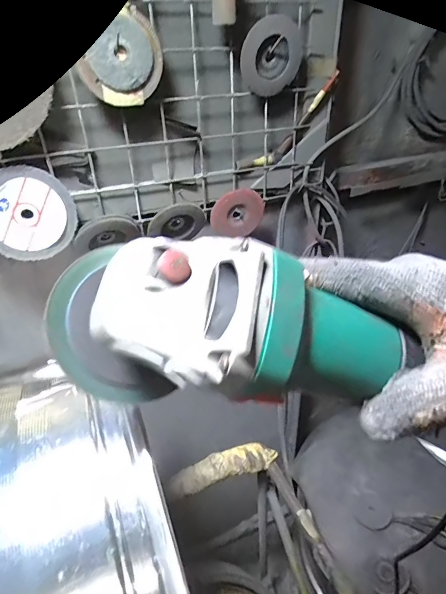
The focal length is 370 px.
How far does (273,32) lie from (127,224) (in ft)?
1.056

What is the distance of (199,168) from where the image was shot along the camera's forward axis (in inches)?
23.21

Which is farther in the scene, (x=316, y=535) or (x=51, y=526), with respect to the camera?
(x=316, y=535)

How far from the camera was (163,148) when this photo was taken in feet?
1.811

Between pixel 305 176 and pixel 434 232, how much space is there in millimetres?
481

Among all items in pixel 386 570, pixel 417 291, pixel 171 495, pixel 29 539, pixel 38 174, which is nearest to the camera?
pixel 417 291

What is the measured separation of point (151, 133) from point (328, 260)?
41.8 cm

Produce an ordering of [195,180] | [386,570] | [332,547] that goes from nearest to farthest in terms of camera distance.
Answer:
[195,180] < [386,570] < [332,547]

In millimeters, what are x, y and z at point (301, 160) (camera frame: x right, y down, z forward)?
(134, -231, 632)

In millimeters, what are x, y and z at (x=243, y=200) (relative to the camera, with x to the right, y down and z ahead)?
(34, -158, 613)

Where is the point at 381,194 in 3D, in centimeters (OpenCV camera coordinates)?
(33.7, -21.7, 79.1)

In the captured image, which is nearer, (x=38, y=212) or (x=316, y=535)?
(x=38, y=212)

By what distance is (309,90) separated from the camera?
586 mm

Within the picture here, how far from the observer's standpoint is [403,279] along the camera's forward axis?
19.2cm

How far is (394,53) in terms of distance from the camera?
28.57 inches

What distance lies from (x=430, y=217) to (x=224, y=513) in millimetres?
1073

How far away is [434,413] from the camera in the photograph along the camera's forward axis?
0.177 meters

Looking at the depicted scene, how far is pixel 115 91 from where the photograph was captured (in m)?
0.466

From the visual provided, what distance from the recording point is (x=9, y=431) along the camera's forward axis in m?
0.278

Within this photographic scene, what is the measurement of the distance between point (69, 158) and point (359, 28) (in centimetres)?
51.6

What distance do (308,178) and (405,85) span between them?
309 millimetres

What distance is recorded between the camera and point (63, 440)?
273mm

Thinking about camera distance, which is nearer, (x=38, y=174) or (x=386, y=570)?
(x=38, y=174)
